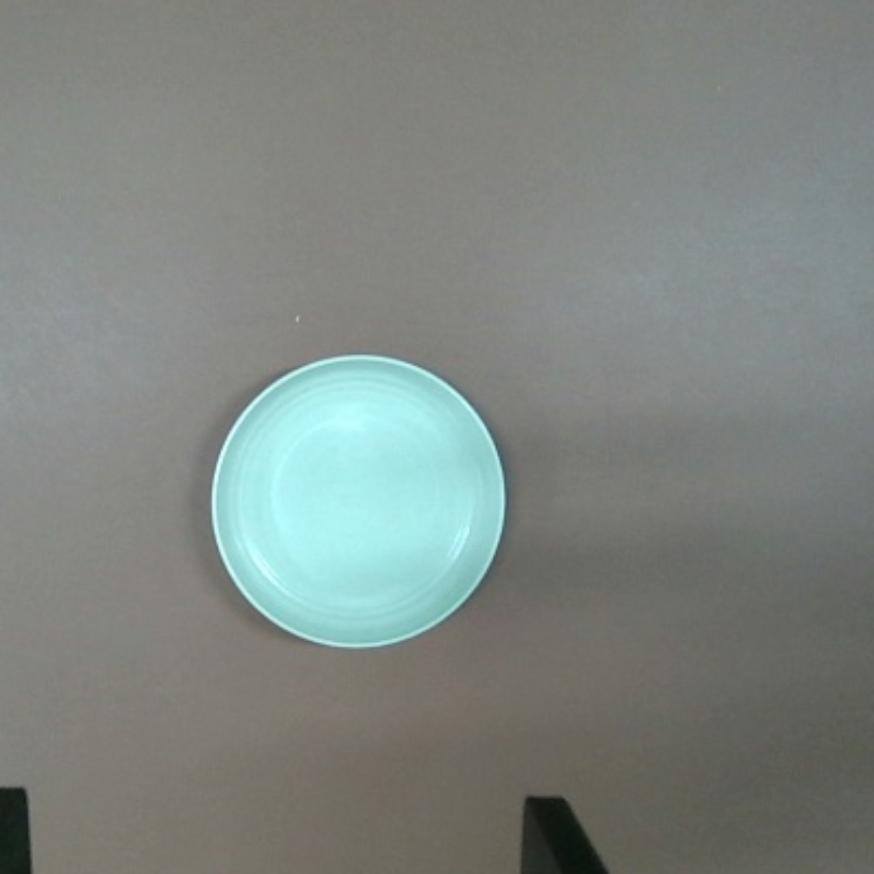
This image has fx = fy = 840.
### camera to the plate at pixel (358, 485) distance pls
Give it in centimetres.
53.0 centimetres

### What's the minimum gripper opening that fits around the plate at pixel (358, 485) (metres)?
0.178 metres

